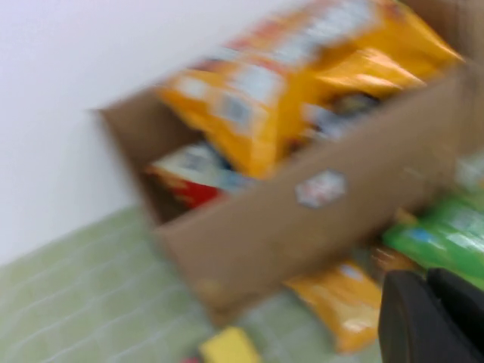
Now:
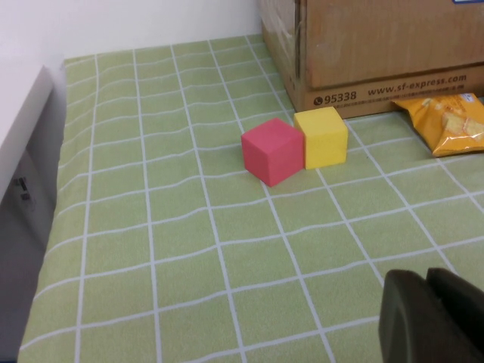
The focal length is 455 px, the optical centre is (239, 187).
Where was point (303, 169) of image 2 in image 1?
out of view
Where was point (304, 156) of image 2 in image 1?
out of view
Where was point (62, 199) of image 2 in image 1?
out of view
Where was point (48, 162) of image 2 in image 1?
out of view
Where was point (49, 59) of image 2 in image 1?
out of view
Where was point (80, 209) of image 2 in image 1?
out of view
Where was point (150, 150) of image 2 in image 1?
out of view
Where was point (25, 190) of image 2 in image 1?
out of view
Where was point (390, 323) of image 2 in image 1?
on the gripper
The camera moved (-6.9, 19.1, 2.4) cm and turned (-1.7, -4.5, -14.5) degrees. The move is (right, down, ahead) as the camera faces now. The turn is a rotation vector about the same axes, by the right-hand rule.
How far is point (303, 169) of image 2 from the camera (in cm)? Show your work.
In image 1: out of view, so can't triangulate
Estimated depth ≈ 40.5 cm
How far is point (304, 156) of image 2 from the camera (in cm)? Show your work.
In image 1: out of view, so can't triangulate
Estimated depth ≈ 39.6 cm
